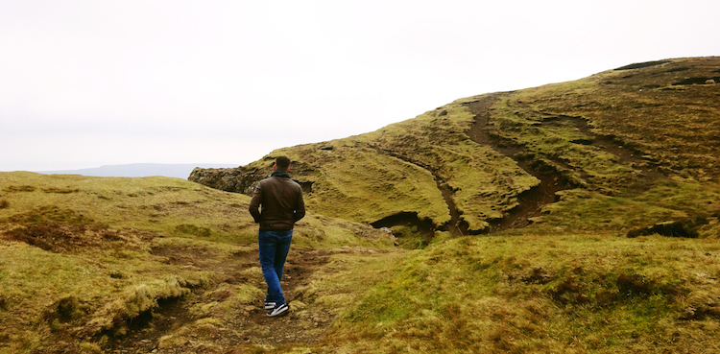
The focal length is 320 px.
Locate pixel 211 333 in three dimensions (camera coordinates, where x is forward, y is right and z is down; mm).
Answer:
(10391, -4751, 5012)

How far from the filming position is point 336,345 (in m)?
8.50

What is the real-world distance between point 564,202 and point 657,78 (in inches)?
2325

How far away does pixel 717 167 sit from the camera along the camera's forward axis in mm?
38156

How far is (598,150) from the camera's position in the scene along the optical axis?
5100cm

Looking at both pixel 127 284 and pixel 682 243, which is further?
pixel 127 284

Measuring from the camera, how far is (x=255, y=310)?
41.9 ft

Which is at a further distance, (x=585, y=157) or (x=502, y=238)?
(x=585, y=157)

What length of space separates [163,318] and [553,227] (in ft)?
114

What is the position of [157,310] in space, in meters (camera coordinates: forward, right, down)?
(12.03, -7.49, 4.95)

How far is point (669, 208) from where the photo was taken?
103 feet

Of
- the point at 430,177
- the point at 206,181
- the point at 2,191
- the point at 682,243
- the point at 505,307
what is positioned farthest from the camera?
the point at 206,181

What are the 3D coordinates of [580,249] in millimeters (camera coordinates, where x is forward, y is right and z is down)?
(11055, 7508, 2486)

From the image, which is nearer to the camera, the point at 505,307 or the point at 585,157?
the point at 505,307

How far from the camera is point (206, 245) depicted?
24141 millimetres

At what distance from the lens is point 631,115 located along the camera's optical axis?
2306 inches

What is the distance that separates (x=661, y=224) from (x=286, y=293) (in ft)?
90.2

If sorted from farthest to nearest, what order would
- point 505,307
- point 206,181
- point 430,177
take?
point 206,181
point 430,177
point 505,307

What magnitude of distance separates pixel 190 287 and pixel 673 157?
56.9m

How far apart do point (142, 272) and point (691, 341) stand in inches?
739

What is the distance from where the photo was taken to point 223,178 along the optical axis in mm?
77750

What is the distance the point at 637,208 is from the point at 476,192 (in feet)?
68.5

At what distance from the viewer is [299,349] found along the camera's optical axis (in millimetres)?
8453
